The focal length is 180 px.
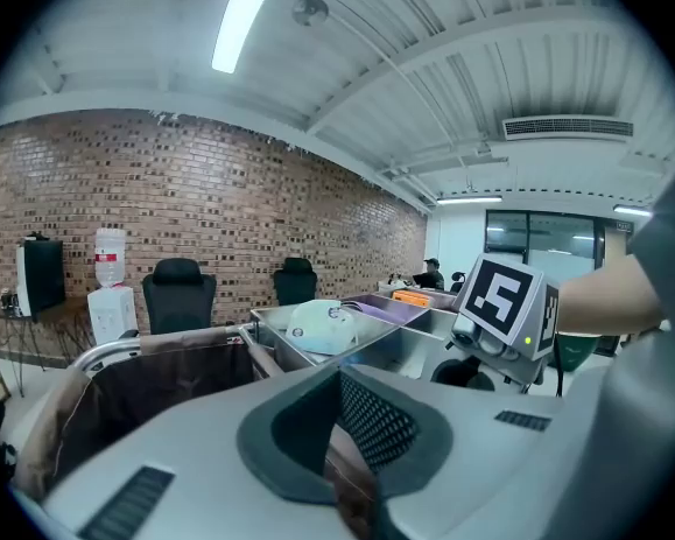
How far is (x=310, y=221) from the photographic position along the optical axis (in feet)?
8.26

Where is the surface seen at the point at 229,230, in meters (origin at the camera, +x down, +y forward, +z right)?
(-0.462, 1.828, -1.248)

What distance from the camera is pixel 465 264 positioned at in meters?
4.28

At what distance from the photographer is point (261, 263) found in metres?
2.10

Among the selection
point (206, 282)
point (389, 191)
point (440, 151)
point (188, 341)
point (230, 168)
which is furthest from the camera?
point (389, 191)

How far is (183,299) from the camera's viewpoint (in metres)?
1.07

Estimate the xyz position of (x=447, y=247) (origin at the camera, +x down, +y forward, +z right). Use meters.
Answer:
(-0.657, 4.585, 3.163)

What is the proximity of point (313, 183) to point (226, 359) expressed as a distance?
2.65m

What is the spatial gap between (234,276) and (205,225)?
67.2cm

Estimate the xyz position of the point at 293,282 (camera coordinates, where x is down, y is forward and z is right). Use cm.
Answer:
(15.4, 208.9, -53.7)

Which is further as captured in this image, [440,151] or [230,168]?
[440,151]

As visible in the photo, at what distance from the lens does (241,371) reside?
0.34 meters

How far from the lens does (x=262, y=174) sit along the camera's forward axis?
201.7 cm

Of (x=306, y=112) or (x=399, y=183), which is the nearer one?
(x=306, y=112)

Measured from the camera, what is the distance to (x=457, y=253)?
4410mm

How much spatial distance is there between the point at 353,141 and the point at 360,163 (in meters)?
0.45

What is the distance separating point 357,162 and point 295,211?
1.73m

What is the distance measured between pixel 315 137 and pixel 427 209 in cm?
371.5

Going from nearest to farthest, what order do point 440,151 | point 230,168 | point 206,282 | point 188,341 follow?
point 188,341 < point 206,282 < point 230,168 < point 440,151

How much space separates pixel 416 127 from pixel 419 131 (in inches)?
3.91

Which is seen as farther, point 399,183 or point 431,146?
point 399,183

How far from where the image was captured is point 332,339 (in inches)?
13.22

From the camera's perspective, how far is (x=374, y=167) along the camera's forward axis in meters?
3.37
